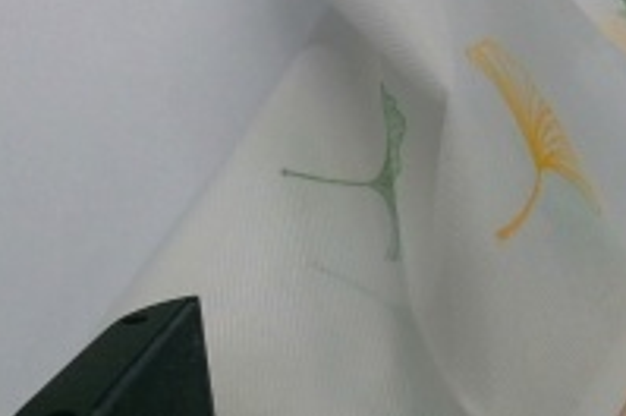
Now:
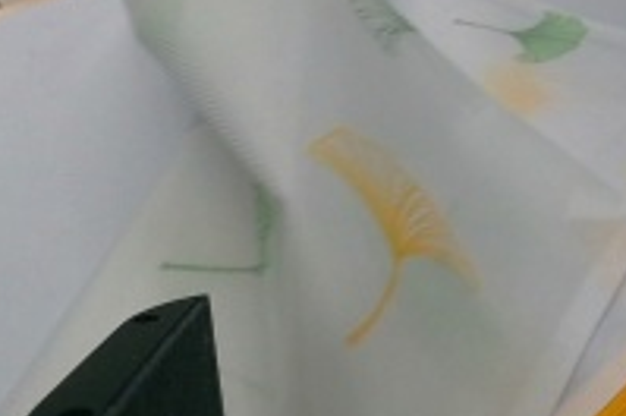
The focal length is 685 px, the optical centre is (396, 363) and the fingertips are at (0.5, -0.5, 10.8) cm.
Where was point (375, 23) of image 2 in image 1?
out of view
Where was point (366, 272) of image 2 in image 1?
[513, 174]
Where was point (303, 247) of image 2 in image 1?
[461, 138]
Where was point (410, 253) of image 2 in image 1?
[548, 167]
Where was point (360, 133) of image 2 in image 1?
[505, 48]
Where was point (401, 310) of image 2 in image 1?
[541, 216]
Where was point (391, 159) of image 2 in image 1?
[529, 78]
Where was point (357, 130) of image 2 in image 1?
[502, 45]
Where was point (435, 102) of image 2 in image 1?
[563, 34]
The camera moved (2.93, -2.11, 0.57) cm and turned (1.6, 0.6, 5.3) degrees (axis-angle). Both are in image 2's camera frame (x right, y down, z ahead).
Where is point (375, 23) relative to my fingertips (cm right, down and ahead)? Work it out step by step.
In image 1: out of view, so can't triangulate
Depth ≈ 20.9 cm
Right of the camera = (x - centre x) * depth / focal length = (375 - 396) * 20.9 / 685 = -0.6 cm
Down from the camera = (y - centre y) * depth / focal length = (23 - 363) * 20.9 / 685 = -10.4 cm
From the fingertips = (right, down, depth) - fingertips = (-0.6, -10.4, 20.9) - (0.5, -0.5, 10.8) = (-1.1, -9.9, 10.1) cm
Between the fingers? no
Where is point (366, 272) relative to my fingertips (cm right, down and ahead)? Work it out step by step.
In image 1: (513, 174)
Lens distortion: small
Corrected for the turn = (513, 174) rotated by (-1.6, -0.6, -5.3) degrees = (488, 185)
Disparity in x = 488 - 366 = 122 px
Pixels from centre = 488 - 396 = 92 px
Depth = (focal length * move right - pixels from centre * move ahead) / disparity = (685 * 2.93 - 92 * 0.57) / 122 = (2007.05 - 52.44) / 122 = 1954.61 / 122 = 16.0 cm
Right of the camera = (x - centre x) * depth / focal length = (366 - 396) * 16.0 / 685 = -0.7 cm
Down from the camera = (y - centre y) * depth / focal length = (272 - 363) * 16.0 / 685 = -2.1 cm
From the fingertips = (right, down, depth) - fingertips = (-0.7, -2.1, 16.0) - (0.5, -0.5, 10.8) = (-1.2, -1.6, 5.2) cm
Between the fingers? no
